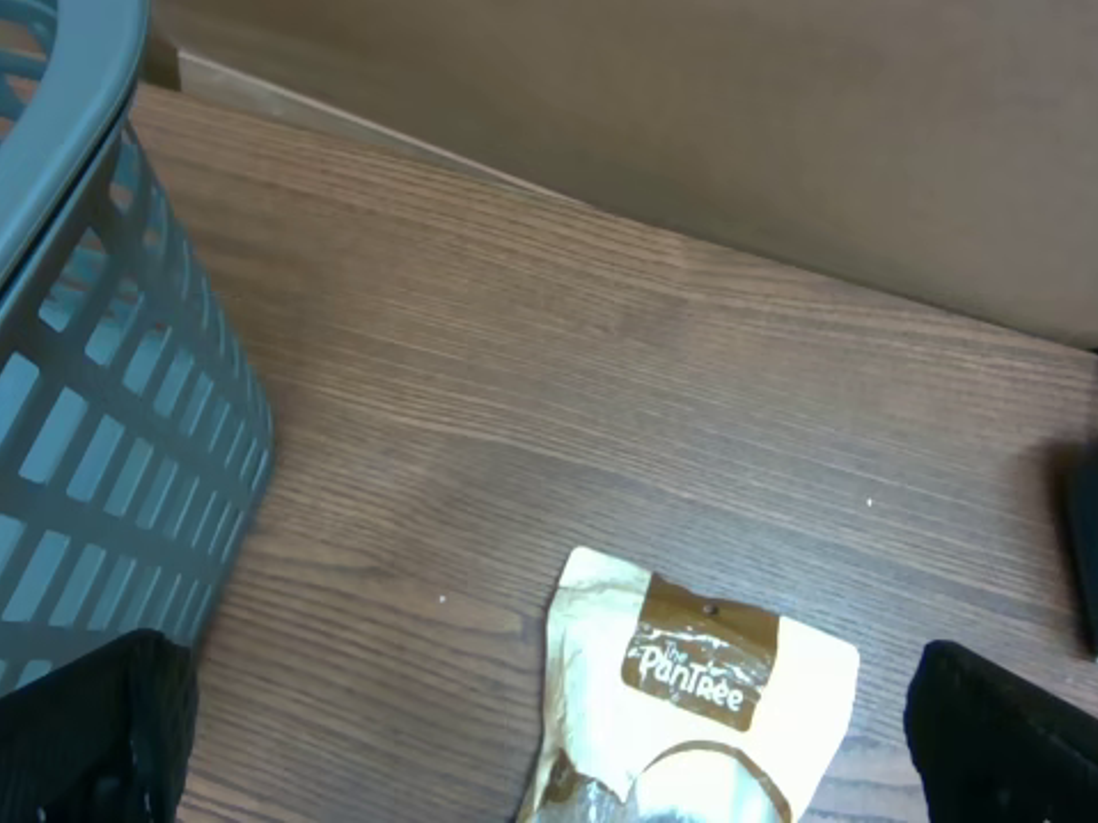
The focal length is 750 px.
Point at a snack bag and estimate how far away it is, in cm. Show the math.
Location: (702, 688)
Endpoints: (547, 684), (847, 728)
Apparent span = √((847 - 547)² + (728 - 684)²) = 303 px
Physical span ≈ 14.8 cm
Distance = focal length × physical span / apparent span = 750 × 14.8 / 303 = 36.6 cm
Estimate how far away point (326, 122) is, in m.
0.502
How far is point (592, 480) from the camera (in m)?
0.415
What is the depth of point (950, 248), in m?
0.422
